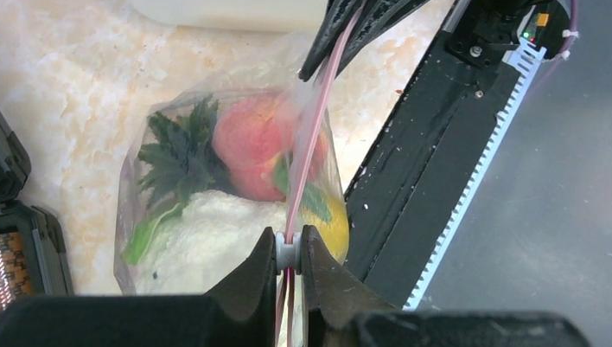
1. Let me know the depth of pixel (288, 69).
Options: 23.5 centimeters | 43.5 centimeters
43.5 centimeters
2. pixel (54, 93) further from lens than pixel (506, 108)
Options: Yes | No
No
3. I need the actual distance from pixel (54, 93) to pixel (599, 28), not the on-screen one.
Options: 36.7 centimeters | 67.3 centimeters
67.3 centimeters
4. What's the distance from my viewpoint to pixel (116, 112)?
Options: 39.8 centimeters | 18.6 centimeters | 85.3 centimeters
39.8 centimeters
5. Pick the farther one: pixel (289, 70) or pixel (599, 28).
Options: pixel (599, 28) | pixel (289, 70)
pixel (599, 28)
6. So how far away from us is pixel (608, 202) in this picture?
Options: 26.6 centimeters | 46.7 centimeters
46.7 centimeters
